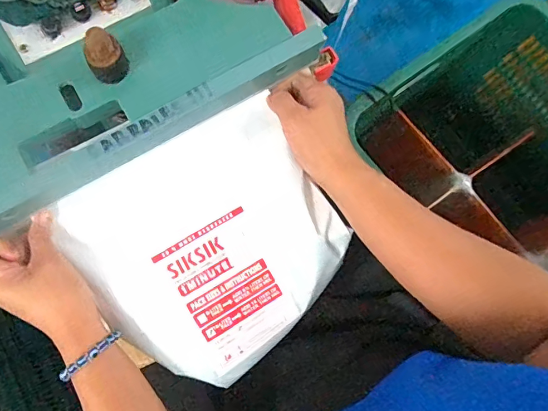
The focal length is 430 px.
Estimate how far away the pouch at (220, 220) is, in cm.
40.4
